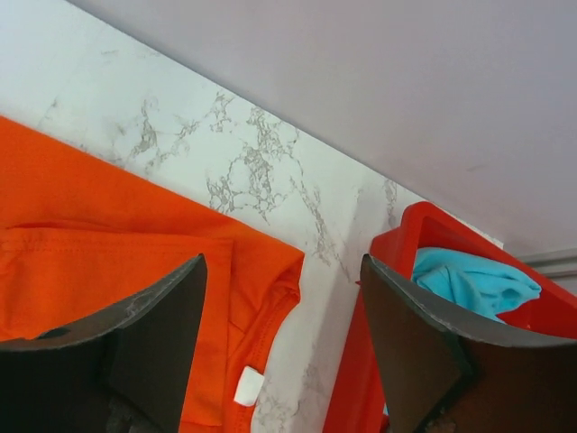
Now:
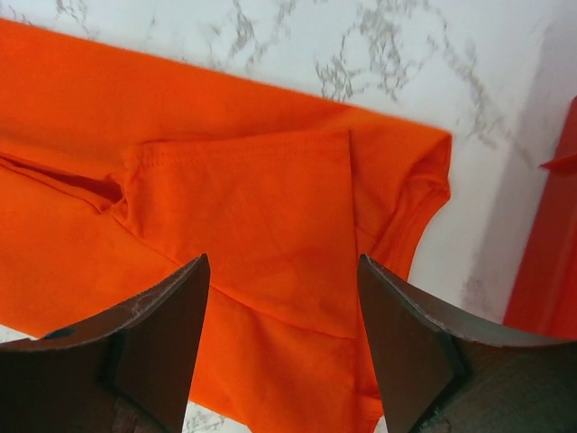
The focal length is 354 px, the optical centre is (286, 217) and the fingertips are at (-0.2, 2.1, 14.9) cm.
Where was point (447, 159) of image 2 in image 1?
[300, 271]
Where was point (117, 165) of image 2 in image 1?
out of view
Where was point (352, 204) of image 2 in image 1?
[228, 302]
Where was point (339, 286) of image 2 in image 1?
[211, 376]
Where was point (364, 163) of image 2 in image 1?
[241, 269]
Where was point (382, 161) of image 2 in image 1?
[255, 268]
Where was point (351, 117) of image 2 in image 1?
[233, 229]
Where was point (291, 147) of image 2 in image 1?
[182, 248]
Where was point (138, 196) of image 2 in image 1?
[13, 281]
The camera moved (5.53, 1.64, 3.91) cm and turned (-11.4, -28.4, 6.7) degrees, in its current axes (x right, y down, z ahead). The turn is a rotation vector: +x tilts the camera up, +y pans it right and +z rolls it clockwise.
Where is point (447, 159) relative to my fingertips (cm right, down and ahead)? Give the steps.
Match in image 1: (300, 271)
Lens distortion: small
Corrected for the turn = (300, 271) rotated by (11.4, 28.4, -6.7) degrees = (498, 188)
Shift in x = 498 - 447 = 51 px
Pixels from centre = 498 - 286 = 212 px
Depth = (focal length * move right - pixels from centre * move ahead) / shift = (354 * 5.53 - 212 * 3.91) / 51 = (1957.62 - 828.92) / 51 = 1128.7 / 51 = 22.1 cm
Right of the camera = (x - centre x) * depth / focal length = (447 - 286) * 22.1 / 354 = 10.1 cm
Down from the camera = (y - centre y) * depth / focal length = (159 - 217) * 22.1 / 354 = -3.6 cm
From the fingertips = (right, down, depth) - fingertips = (10.1, -3.6, 22.1) - (-0.2, 2.1, 14.9) = (10.3, -5.7, 7.2) cm
Between the fingers? no
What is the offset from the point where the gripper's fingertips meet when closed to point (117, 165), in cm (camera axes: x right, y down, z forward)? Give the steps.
Match in image 1: out of view, so can't triangulate
Estimated depth ~ 24.4 cm
Right of the camera ~ -11.8 cm
Down from the camera ~ -3.6 cm
From the fingertips = (right, down, depth) - fingertips = (-11.8, -3.6, 24.4) - (-0.2, 2.1, 14.9) = (-11.6, -5.7, 9.5) cm
Between the fingers? no
